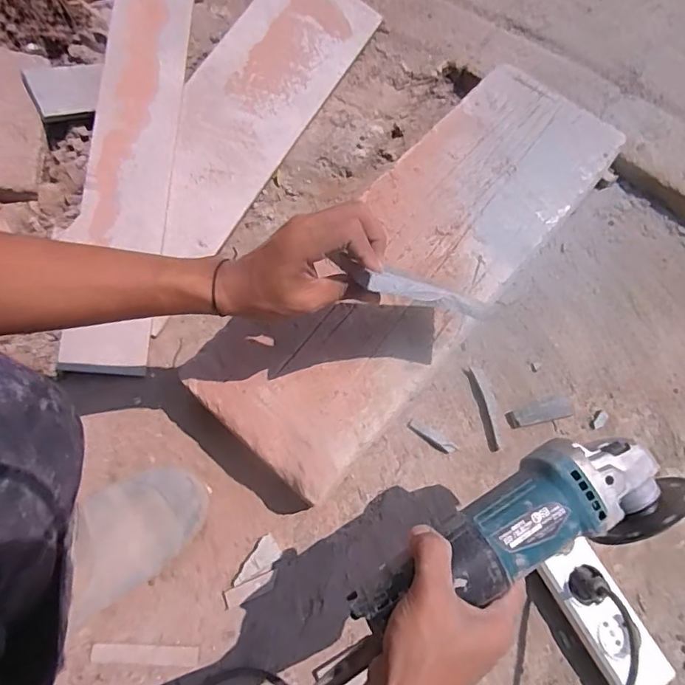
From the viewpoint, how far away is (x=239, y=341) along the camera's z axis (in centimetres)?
54.8

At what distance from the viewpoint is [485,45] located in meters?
0.790

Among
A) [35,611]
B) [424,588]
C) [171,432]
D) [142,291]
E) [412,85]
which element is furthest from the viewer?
[412,85]

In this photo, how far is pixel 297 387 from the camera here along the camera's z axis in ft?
1.740

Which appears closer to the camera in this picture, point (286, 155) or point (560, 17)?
point (286, 155)

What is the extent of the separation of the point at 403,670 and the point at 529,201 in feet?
1.697

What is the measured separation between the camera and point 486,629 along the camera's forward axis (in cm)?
32.5

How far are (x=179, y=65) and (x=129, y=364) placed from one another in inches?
16.55

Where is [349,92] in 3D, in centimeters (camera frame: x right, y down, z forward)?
(1.1, -38.0, 77.9)

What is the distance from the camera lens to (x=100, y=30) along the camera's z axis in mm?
801

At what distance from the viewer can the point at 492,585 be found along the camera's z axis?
13.61 inches

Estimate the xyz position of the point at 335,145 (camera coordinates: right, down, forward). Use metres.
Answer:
(-0.010, -0.288, 0.747)

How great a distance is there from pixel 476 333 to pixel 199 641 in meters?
0.474

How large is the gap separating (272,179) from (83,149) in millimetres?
278

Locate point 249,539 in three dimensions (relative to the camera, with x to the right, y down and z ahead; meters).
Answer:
(-0.103, 0.217, 0.565)

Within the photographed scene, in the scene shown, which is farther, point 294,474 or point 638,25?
point 638,25

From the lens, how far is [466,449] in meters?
0.613

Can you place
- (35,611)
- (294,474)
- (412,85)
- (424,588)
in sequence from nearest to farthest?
1. (35,611)
2. (424,588)
3. (294,474)
4. (412,85)

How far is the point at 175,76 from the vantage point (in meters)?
0.711

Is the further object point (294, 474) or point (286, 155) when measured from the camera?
point (286, 155)

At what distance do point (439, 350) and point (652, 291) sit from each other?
35.9cm

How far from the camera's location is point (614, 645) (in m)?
0.510

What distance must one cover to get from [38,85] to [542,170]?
666mm
